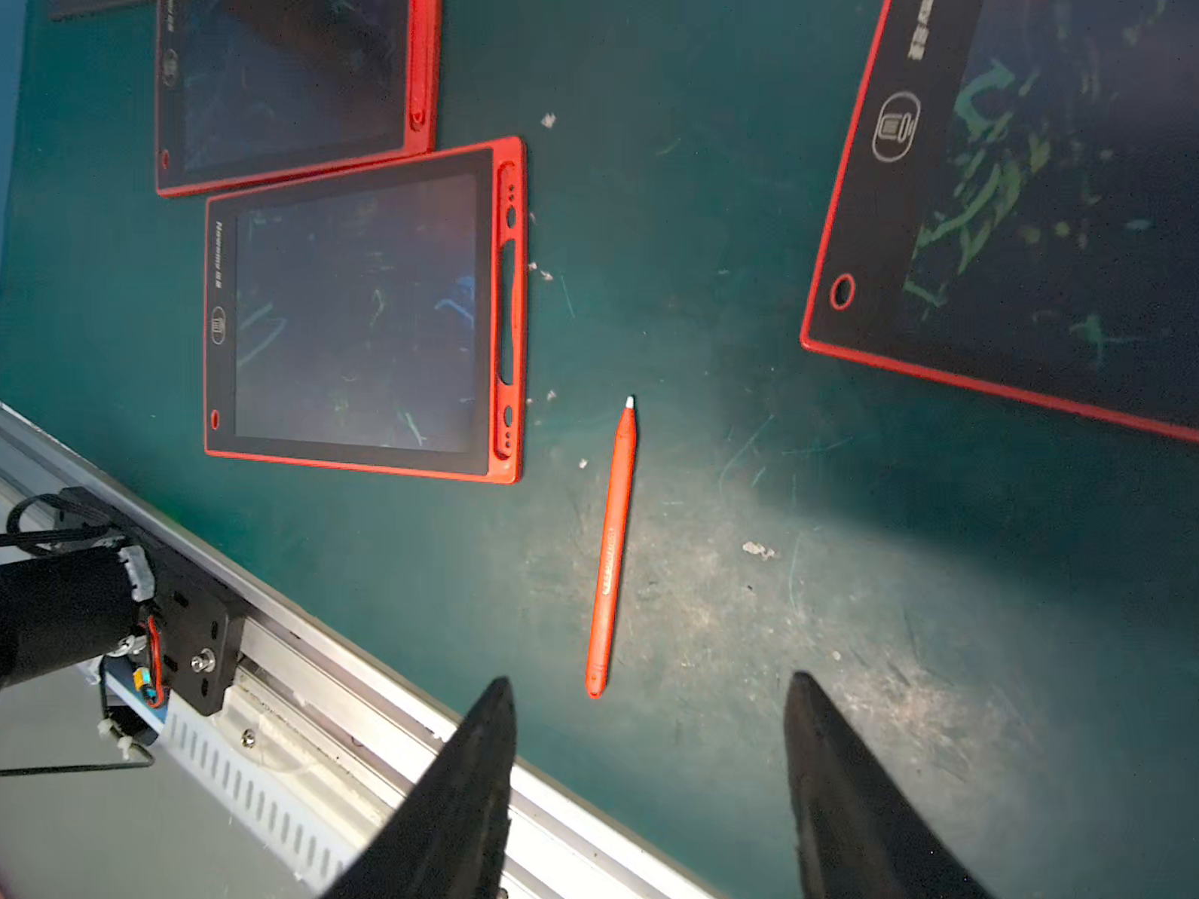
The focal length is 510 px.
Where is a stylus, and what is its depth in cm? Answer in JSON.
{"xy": [625, 444], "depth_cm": 21.2}
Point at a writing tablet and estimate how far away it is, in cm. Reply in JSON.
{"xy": [364, 331], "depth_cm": 26.4}
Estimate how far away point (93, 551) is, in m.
0.306
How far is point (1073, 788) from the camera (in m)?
0.159
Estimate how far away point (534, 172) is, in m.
0.229
